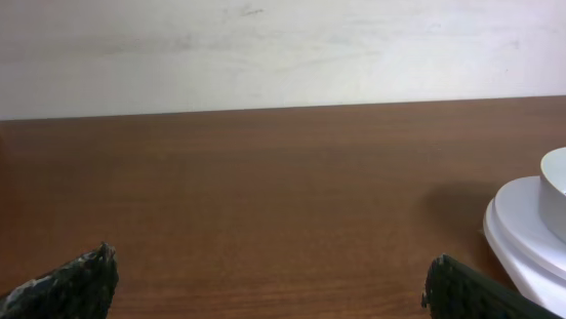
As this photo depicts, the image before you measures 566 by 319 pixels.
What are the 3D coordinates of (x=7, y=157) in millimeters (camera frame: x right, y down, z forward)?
(-432, -3, 509)

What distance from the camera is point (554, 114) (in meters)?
0.543

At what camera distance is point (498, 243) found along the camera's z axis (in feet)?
0.954

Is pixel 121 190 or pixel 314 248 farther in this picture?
pixel 121 190

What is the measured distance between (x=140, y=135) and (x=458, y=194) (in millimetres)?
475

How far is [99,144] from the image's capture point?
531 millimetres

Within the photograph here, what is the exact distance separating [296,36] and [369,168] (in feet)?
0.889

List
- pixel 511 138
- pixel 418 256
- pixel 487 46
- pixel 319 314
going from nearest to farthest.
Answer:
pixel 319 314
pixel 418 256
pixel 511 138
pixel 487 46

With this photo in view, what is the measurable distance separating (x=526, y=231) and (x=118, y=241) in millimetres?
377

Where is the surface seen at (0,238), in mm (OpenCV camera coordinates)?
(-306, 85, 353)

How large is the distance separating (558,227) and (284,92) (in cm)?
44.7

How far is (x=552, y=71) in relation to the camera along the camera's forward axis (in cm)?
59.8

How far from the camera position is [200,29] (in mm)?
555

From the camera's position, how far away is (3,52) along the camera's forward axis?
0.570 m

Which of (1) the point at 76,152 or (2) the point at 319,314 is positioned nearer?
(2) the point at 319,314

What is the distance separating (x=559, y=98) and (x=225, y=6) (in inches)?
23.96

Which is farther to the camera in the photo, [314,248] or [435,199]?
[435,199]

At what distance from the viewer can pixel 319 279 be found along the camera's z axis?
291mm

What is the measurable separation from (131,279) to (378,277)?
219 millimetres

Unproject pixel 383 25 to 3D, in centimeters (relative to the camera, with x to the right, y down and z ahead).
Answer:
(16.9, -22.6, 55.5)

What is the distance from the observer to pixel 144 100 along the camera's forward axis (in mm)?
617

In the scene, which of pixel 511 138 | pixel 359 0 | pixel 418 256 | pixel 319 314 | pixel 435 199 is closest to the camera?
pixel 319 314

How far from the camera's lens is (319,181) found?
41.6 cm
